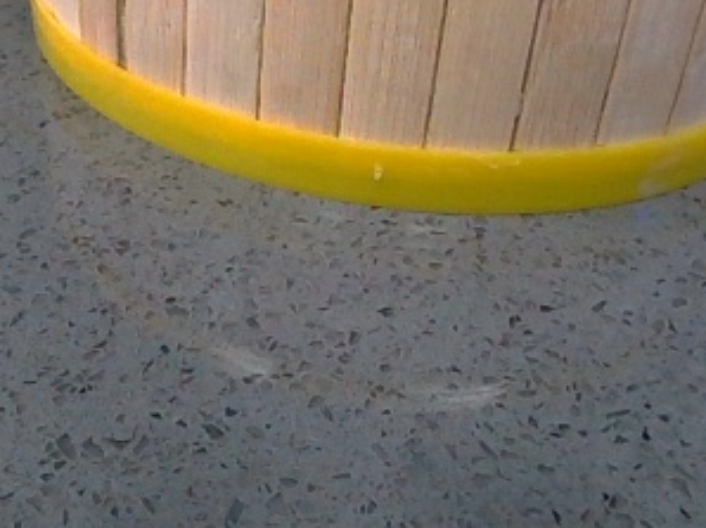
distance camera to the point at x=415, y=493 (meters): 0.145
the point at x=347, y=185 depth estimate (meters): 0.199
the point at x=576, y=65 depth value (meters): 0.185
farther item, the point at x=332, y=474 vs the point at x=332, y=79: point at x=332, y=79
measured distance the point at x=576, y=65 to the point at x=415, y=493 (meters): 0.089
the point at x=212, y=380 depth (from camera) (meters): 0.158
true distance the point at x=332, y=79 to the point at x=122, y=432 (meters): 0.080
